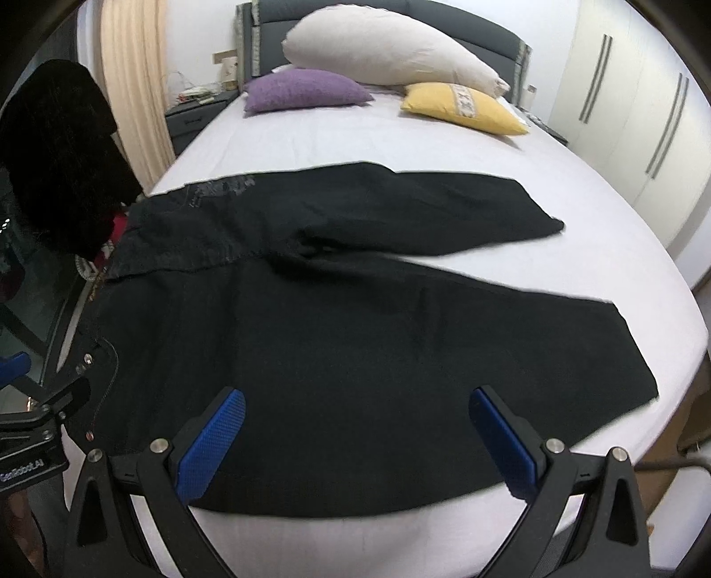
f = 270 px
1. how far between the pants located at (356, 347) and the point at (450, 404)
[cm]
10
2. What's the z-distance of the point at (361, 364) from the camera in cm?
23
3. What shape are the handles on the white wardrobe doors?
The handles are long, thin straight bars.
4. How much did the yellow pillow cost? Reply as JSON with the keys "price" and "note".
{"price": null, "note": "The photo doesn't show what the yellow pillow cost, so I can't tell."}
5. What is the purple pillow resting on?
On the bed
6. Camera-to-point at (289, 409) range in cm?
20
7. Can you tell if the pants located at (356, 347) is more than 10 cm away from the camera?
yes
